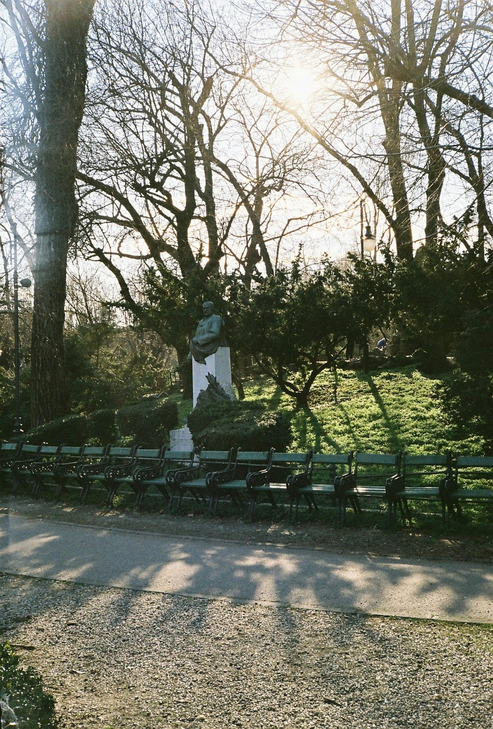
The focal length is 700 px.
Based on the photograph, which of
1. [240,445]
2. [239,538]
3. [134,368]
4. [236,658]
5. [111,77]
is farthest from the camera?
[134,368]

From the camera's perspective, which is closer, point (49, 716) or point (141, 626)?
point (49, 716)

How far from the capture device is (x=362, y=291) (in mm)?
17500

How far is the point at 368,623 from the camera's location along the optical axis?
5.34 metres

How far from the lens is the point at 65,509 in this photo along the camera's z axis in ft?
37.5

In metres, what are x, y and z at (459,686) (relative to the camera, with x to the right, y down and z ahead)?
(1.29, 1.95, 4.21)

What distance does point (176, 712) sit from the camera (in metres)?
4.00

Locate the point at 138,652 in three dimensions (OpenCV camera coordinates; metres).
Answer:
(-0.77, 2.05, 4.95)

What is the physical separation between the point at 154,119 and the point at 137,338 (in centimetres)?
1878

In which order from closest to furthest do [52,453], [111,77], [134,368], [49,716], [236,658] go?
[49,716], [236,658], [52,453], [111,77], [134,368]

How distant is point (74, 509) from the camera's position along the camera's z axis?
11328mm

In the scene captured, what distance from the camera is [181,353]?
75.9 feet

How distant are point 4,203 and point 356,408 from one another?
10050 mm

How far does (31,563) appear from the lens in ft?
25.4

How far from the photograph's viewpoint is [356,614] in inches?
218

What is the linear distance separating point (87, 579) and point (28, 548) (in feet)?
6.41

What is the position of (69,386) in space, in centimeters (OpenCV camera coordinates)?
(-522, 66, 2052)

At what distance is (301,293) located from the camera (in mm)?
17781

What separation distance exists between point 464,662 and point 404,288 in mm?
10225

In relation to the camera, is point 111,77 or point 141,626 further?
point 111,77

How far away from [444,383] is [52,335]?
10572 millimetres

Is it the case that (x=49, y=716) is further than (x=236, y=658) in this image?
No

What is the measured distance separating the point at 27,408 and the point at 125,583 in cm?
1346
